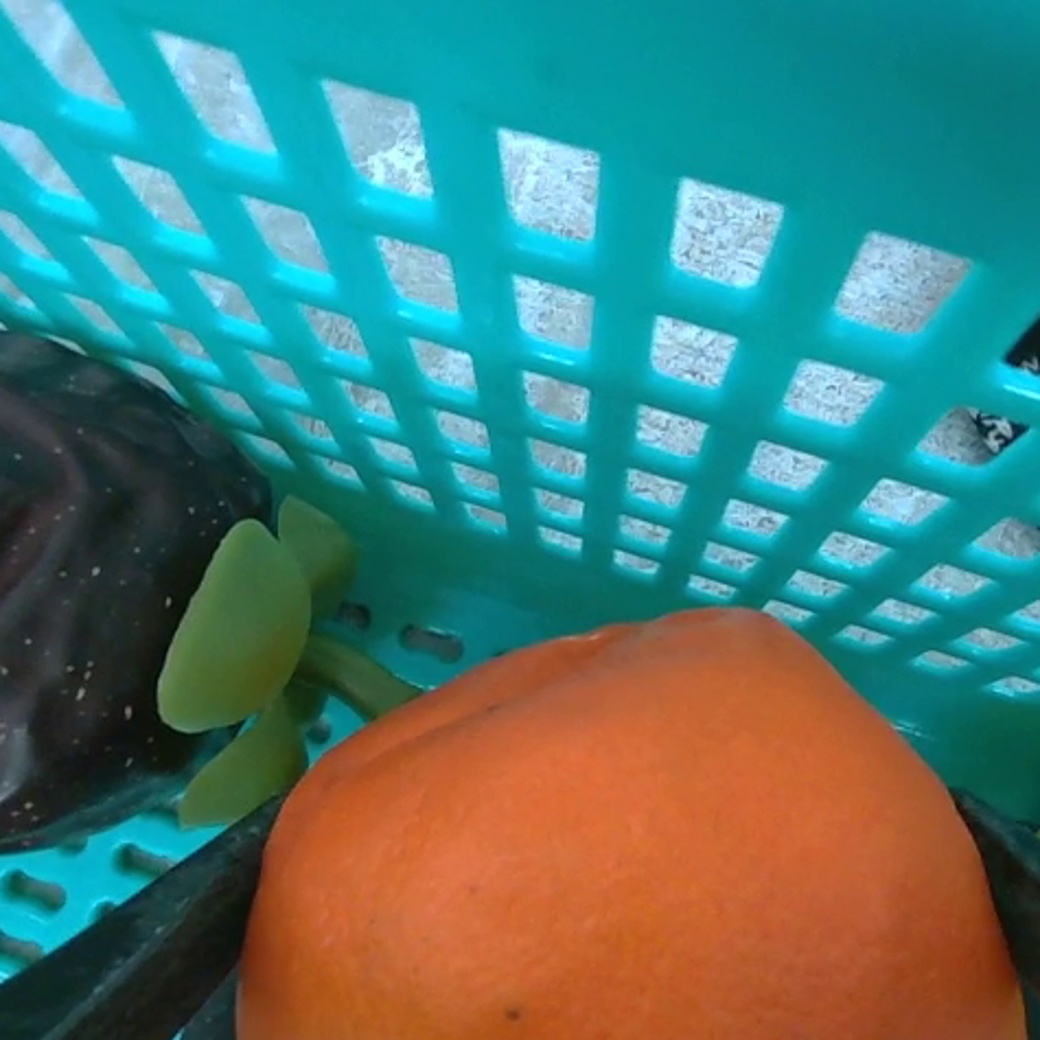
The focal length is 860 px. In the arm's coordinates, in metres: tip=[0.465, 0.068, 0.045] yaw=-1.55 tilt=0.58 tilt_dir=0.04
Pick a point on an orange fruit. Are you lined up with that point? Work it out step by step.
Orange fruit: pixel (629, 811)
Spot straight below the gripper: (622, 839)
Gap right in the image: about 0.001 m
Gap up in the image: about 0.009 m
Image right, in the arm's axes = (cos(yaw), sin(yaw)) = (cos(-1.55), sin(-1.55)) = (0.021, -1.000)
Image up, in the arm's axes = (-sin(yaw), cos(yaw)) = (1.000, 0.021)
Move = gap right * image right + gap up * image up = 0.001 * (0.021, -1.000) + 0.009 * (1.000, 0.021) = (0.009, -0.001) m
New position = tip + move = (0.465, 0.068) + (0.009, -0.001) = (0.474, 0.067) m
Distance to move = sqrt(0.009^2 + (-0.001)^2) = 0.009 m
Lined up (within 0.02 m)? 0.009 < 0.02, so yes
